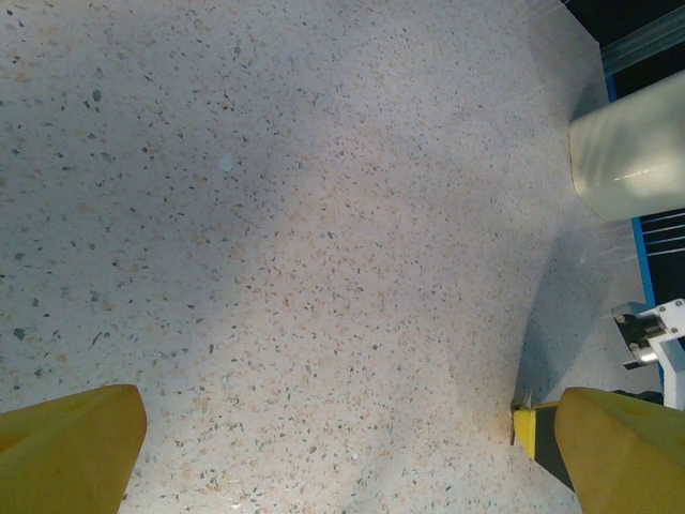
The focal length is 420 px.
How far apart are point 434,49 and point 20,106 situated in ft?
1.041

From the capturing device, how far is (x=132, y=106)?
19.3 centimetres

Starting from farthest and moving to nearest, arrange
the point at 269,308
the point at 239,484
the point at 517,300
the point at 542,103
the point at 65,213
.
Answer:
the point at 542,103 → the point at 517,300 → the point at 269,308 → the point at 239,484 → the point at 65,213

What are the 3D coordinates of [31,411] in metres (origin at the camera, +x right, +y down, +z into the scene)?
(-0.058, 0.029, 0.077)

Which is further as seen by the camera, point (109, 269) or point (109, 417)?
point (109, 269)

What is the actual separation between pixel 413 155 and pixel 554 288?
0.225m

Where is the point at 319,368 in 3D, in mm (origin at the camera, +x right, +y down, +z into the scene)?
(-13, 62, 230)

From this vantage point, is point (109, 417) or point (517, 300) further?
point (517, 300)

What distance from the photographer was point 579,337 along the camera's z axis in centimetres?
44.0

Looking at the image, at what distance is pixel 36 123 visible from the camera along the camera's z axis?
0.549 ft

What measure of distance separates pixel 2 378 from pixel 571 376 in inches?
17.48

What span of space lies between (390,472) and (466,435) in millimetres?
78

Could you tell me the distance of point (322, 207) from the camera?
0.253 meters

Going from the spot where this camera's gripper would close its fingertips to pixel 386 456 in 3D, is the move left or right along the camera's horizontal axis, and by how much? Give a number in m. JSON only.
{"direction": "right", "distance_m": 0.025}

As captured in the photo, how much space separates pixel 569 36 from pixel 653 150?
271 mm

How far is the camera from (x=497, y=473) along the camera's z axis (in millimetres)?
309

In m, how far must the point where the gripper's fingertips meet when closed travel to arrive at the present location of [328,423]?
0.145

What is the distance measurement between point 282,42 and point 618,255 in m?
0.531

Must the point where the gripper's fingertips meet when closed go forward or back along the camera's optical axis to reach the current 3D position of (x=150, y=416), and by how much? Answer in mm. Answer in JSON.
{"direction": "forward", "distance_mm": 80}

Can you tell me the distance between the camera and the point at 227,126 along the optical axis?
222mm

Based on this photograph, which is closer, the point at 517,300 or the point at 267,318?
the point at 267,318

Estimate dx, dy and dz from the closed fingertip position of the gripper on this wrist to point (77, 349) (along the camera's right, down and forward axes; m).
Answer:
(-0.105, 0.002, 0.068)

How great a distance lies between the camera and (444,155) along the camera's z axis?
0.346m

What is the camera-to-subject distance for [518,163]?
0.429 metres

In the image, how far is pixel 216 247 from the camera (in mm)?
206

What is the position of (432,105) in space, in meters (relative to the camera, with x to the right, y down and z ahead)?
(0.076, -0.127, 0.350)

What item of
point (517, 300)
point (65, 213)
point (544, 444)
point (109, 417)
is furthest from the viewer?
point (517, 300)
